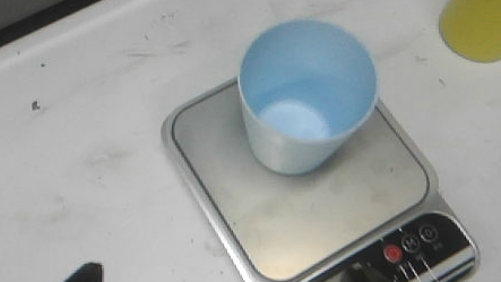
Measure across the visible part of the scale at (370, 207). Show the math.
Physical size ≈ 14.4 cm
Edges: (228, 251), (411, 144)
Apparent size = √((411 - 228)² + (251 - 144)²) = 212 px
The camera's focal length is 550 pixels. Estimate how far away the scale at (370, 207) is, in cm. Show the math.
Distance = focal length · physical size / apparent size = 550 · 14.4 / 212 = 37.4 cm
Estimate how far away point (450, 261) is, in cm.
36.5
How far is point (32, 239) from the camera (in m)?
0.386
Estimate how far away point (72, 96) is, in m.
0.425
